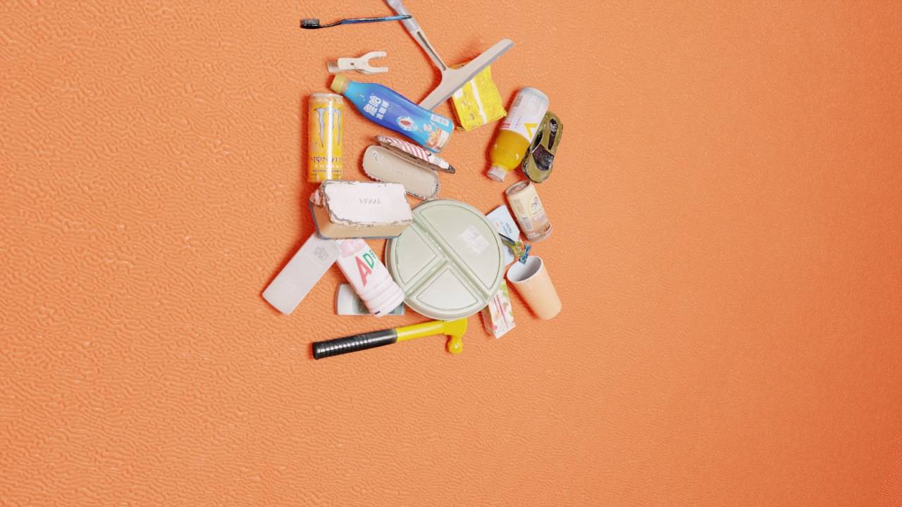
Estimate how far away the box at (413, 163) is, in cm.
114.7
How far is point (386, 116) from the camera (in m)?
1.079
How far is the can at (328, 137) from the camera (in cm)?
107.2
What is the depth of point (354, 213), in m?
1.061
